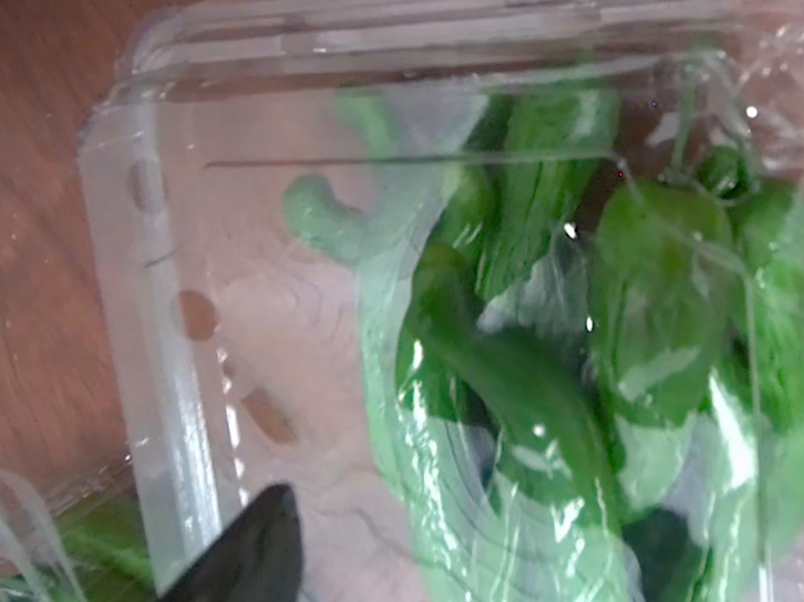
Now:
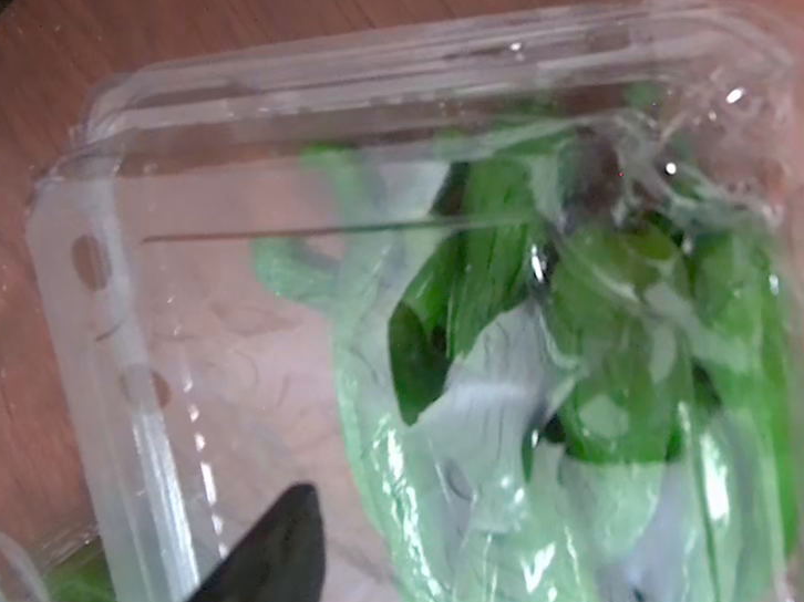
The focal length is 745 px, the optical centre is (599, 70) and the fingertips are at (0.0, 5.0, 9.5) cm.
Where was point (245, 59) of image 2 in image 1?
out of view
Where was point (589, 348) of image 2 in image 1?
[632, 301]
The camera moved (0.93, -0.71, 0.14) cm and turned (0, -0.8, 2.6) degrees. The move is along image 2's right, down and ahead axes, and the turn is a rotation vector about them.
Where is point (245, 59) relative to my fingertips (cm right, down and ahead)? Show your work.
In image 1: out of view, so can't triangulate
Depth ≈ 19.2 cm
Right of the camera = (x − centre x) × depth / focal length = (245 − 599) × 19.2 / 745 = -9.1 cm
Down from the camera = (y − centre y) × depth / focal length = (59 − 70) × 19.2 / 745 = -0.3 cm
Offset = (right, down, depth) − fingertips = (-9.1, -0.3, 19.2) − (0.0, 5.0, 9.5) = (-9.1, -5.3, 9.7) cm
Is that point where the fingertips would close? no
